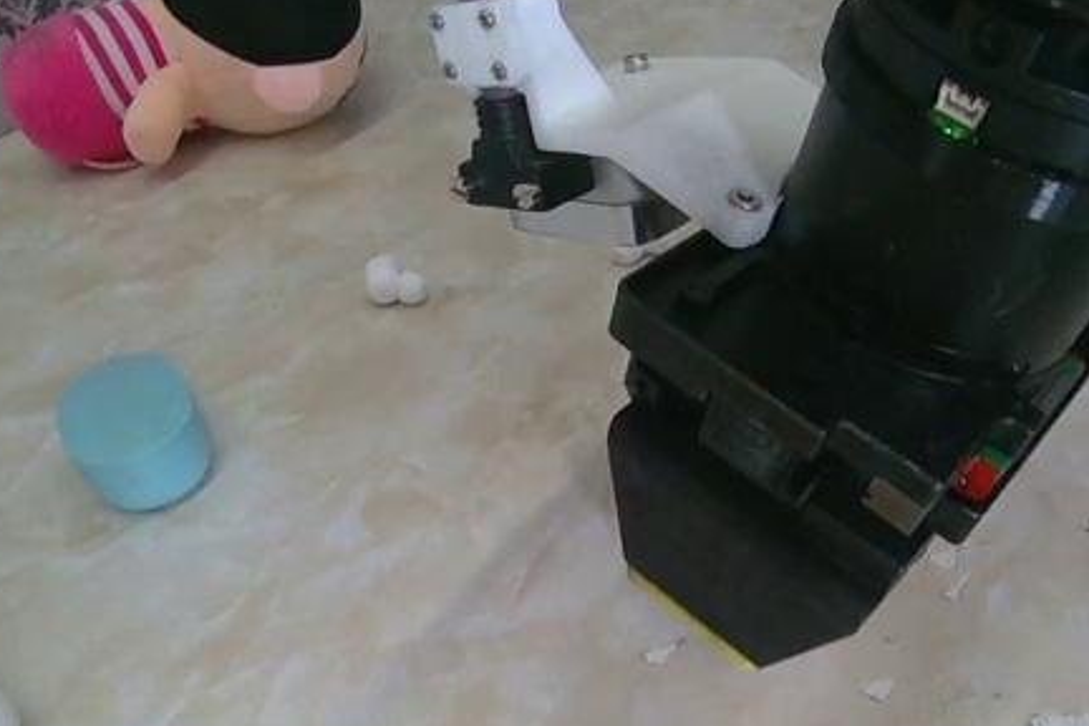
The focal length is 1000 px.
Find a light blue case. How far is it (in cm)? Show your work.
Location: (132, 429)
Edge pixels: (76, 463), (198, 402)
Size in pixels = √((198 − 76)² + (463 − 402)²) = 136 px
Actual size ≈ 3.9 cm
Depth = focal length × actual size ÷ size in pixels = 1000 × 3.9 ÷ 136 = 28.7 cm
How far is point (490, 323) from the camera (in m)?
0.372
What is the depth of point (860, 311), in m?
0.156
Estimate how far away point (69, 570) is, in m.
0.296
